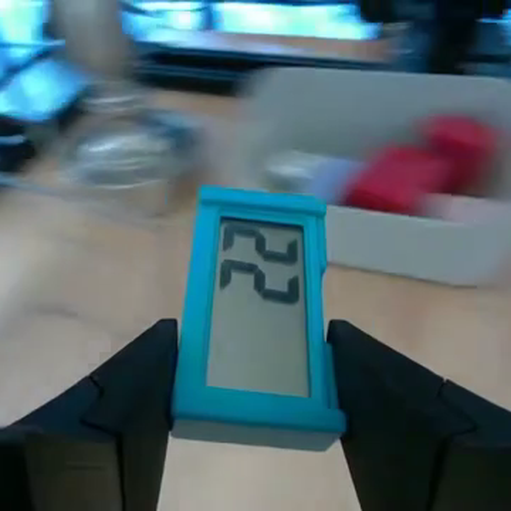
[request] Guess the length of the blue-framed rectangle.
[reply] 6.2cm
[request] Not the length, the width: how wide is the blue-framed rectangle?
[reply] 3.1cm
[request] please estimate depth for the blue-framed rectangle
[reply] 10.1cm
